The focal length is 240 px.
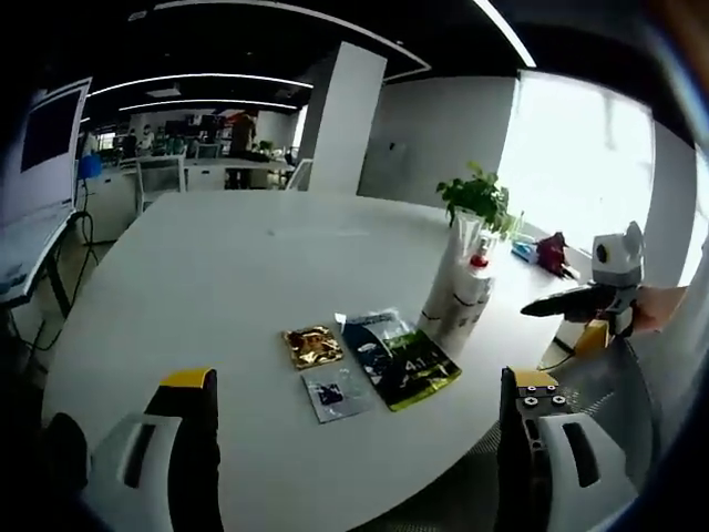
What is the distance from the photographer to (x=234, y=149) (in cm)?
337.9

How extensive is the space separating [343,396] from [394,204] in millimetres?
1283

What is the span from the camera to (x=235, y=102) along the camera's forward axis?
14.083ft

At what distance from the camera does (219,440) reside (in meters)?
0.137

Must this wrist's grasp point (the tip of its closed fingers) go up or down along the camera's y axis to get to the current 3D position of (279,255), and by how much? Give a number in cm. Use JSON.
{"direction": "up", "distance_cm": 7.2}

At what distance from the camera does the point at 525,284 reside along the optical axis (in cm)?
65.4

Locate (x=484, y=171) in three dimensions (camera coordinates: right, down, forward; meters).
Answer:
(1.426, -1.077, 2.244)

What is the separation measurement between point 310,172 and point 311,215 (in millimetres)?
2224

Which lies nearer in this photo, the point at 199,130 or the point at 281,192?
the point at 281,192

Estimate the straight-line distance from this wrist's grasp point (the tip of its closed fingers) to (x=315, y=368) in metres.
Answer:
0.148

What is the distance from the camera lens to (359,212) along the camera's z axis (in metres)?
0.977

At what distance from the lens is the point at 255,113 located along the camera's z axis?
4.776m

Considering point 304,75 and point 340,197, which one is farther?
point 304,75

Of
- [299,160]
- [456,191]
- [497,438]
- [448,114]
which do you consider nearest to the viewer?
[497,438]

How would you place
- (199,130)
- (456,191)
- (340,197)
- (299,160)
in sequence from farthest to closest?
(199,130) > (299,160) > (340,197) > (456,191)

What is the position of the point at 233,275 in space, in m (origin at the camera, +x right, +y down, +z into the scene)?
(-0.223, 0.017, 0.373)

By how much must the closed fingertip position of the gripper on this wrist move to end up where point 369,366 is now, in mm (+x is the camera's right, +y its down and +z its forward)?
(14, 69, 137)

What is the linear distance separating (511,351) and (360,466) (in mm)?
321

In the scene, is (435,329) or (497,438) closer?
(497,438)

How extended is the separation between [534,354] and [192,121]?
560.8cm

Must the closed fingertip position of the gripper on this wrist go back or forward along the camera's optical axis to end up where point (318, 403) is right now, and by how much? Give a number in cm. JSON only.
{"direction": "forward", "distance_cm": 8.2}

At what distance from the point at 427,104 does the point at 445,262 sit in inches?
133.76

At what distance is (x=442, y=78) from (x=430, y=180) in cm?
160.7

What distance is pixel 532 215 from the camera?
1.926 meters

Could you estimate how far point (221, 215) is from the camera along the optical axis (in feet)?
2.059

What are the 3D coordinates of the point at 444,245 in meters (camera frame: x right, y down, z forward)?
(0.309, -0.074, 0.811)

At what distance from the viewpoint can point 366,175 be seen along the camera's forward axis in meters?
3.690
